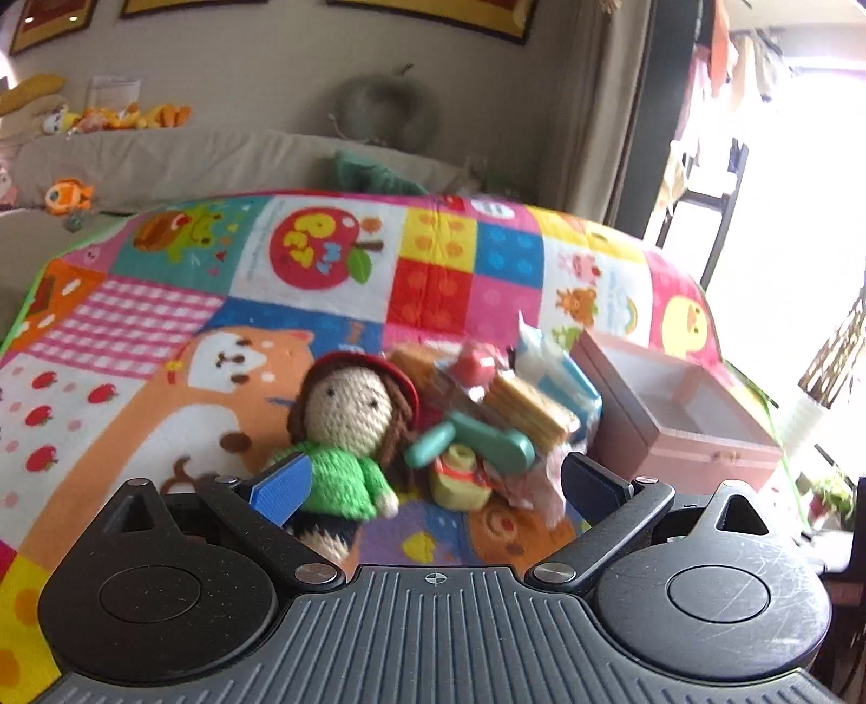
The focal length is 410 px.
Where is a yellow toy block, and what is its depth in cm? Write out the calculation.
Pixel: (458, 477)
Edges: (442, 454), (471, 511)
Span in pixels = √((471 - 442)² + (511 - 454)²) = 64 px
Real span ≈ 4.3 cm
Depth = focal length · real span / span in pixels = 410 · 4.3 / 64 = 27.5 cm
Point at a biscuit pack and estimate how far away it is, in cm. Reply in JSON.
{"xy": [520, 404], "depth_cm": 27.9}
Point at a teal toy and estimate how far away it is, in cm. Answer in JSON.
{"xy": [477, 442], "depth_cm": 26.9}
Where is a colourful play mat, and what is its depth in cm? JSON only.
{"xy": [163, 325], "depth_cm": 37.9}
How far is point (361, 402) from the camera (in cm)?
23.2
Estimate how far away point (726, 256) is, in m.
2.325
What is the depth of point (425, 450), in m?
0.251
